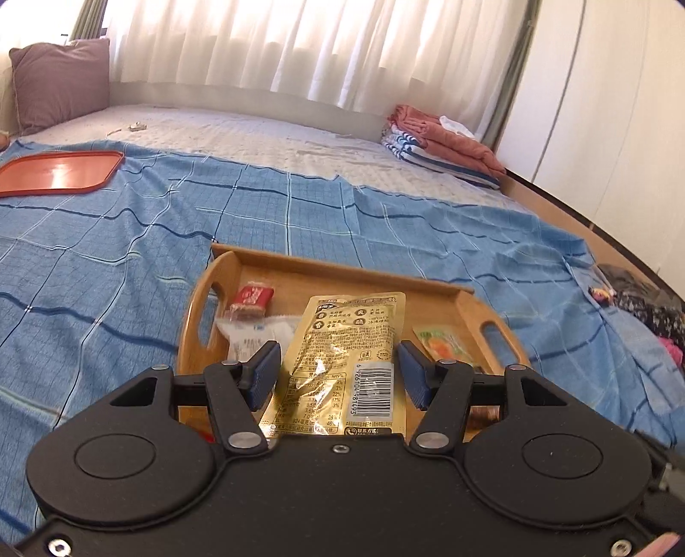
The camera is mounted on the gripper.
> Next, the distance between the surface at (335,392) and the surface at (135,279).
My estimate is 265 millimeters.
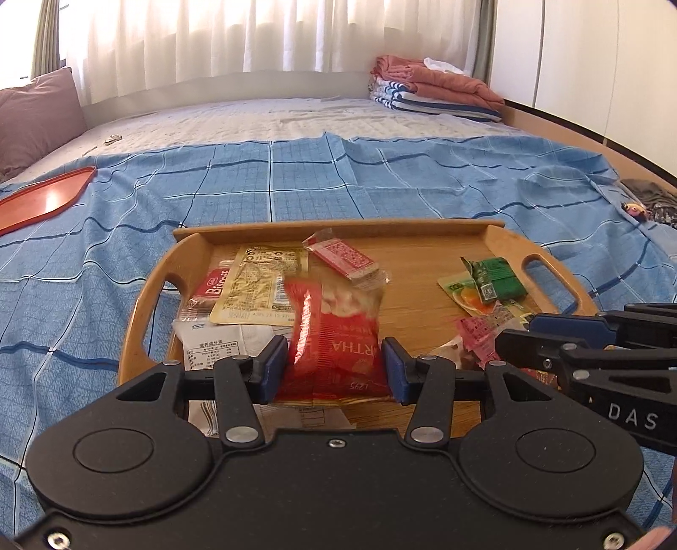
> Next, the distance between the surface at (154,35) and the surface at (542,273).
My estimate is 1705 millimeters.
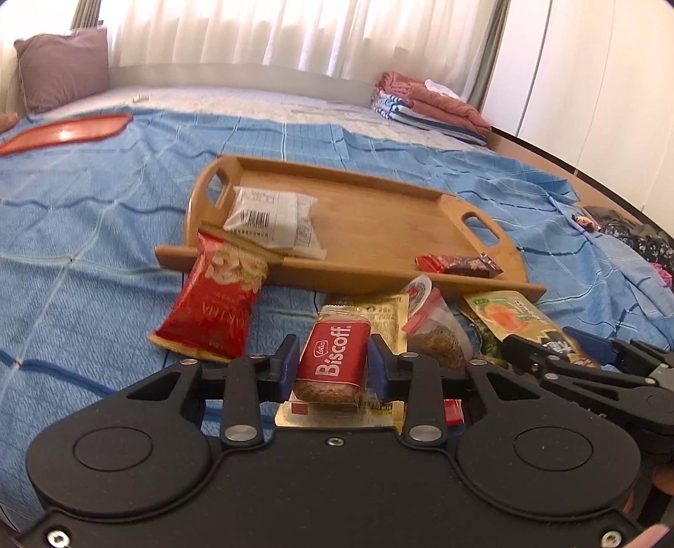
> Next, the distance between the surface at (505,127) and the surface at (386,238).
My estimate is 1473 millimeters.
